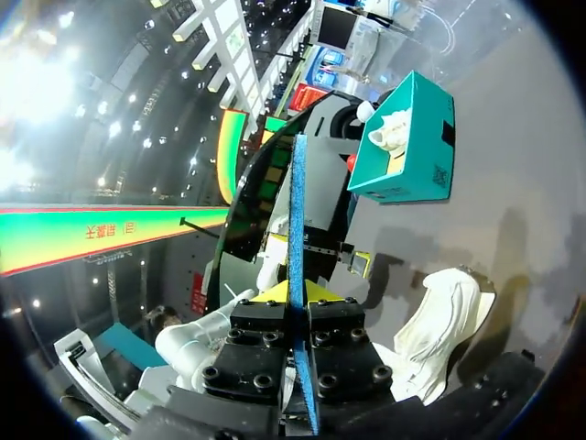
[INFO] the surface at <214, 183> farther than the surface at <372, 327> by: 593.9 cm
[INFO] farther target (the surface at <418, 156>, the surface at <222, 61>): The surface at <222, 61>
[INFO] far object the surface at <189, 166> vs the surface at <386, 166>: The surface at <189, 166>
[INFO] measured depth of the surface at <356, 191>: 63.2 cm
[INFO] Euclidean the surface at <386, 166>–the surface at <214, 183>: 657.5 cm
